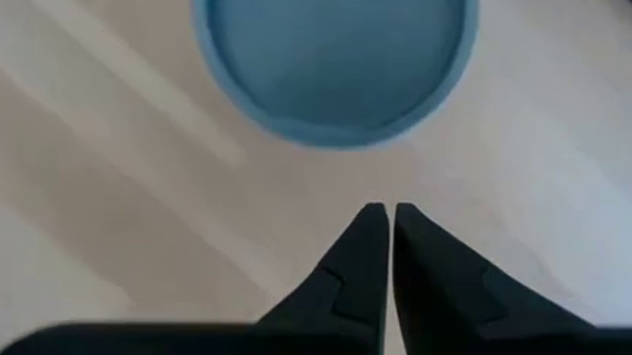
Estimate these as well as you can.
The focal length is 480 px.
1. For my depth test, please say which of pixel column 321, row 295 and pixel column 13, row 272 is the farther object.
Pixel column 13, row 272
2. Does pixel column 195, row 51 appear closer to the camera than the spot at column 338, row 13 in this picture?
No
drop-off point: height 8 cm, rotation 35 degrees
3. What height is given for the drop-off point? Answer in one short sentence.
The height given for the drop-off point is 8 cm.
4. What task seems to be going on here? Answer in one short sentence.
The gripper seems to be moving near a round blue dish, perhaps to pick it up or place something in it, though the exact task isn't clear.
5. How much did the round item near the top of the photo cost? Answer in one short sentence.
I can't tell its price from the photo.
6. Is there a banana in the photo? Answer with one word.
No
